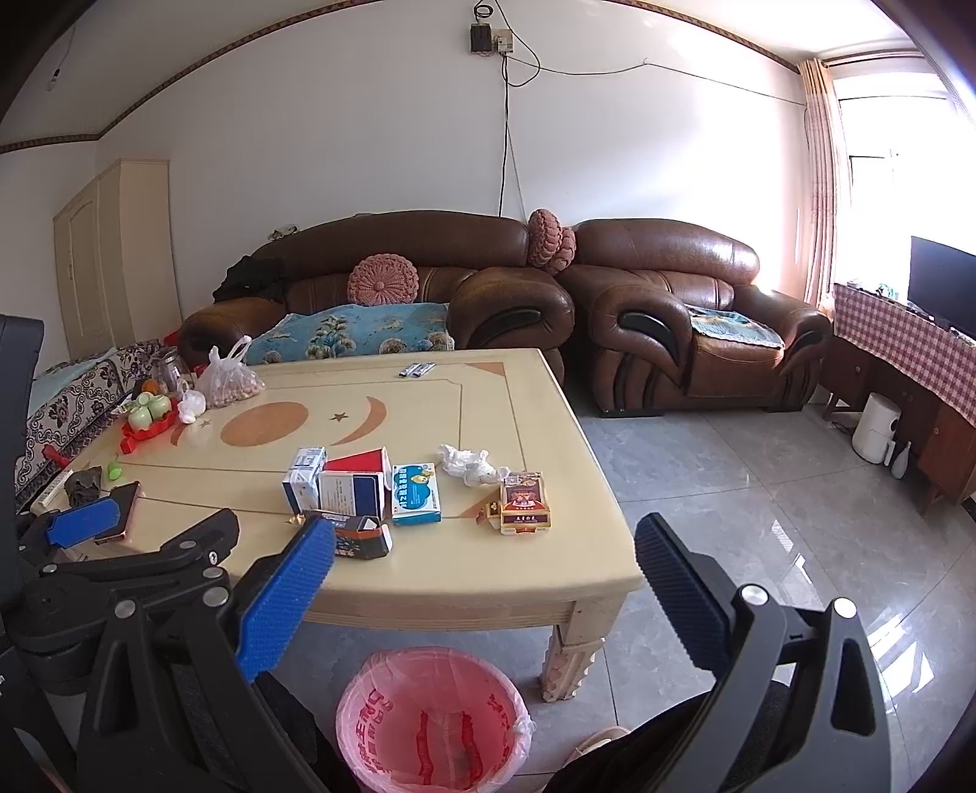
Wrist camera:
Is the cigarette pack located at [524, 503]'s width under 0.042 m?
No.
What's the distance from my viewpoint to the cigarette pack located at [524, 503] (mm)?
It's about 456 mm away.
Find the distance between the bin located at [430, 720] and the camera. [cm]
It's about 54.3 cm away.
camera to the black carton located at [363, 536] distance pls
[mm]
Roughly 377 mm.
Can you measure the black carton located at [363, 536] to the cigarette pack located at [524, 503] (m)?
~0.199 m
